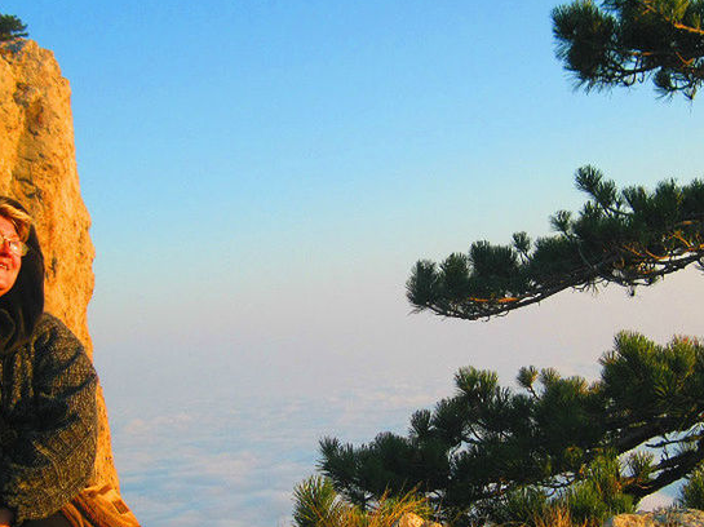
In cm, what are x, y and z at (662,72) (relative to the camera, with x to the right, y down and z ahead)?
(280, -171, 821)

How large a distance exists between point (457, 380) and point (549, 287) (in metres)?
1.22

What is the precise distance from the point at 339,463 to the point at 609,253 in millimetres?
3011

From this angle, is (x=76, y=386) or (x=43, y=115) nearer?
(x=76, y=386)

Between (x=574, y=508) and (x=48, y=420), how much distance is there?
3.35 metres

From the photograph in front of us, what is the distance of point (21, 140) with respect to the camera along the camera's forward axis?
22.6 ft

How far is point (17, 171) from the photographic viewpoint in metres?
6.85

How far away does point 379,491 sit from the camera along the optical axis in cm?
755

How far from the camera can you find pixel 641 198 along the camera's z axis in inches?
305

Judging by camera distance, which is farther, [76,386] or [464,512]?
[464,512]

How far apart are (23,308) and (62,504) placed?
2.88 ft

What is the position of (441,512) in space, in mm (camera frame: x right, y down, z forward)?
(741, 2067, 7266)

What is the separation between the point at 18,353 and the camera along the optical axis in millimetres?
3865

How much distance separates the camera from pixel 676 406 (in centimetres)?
662

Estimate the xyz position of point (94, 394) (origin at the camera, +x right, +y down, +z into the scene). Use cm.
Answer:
(-111, 57, 383)

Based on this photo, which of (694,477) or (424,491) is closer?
(694,477)

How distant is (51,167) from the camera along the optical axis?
6.98 meters

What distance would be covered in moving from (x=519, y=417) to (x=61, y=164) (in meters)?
4.38

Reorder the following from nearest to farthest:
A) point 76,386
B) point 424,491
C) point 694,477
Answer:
point 76,386 < point 694,477 < point 424,491

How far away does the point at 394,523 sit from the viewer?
17.7ft

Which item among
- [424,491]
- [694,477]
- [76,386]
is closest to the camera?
[76,386]

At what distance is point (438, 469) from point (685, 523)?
120 inches

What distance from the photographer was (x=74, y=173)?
723cm
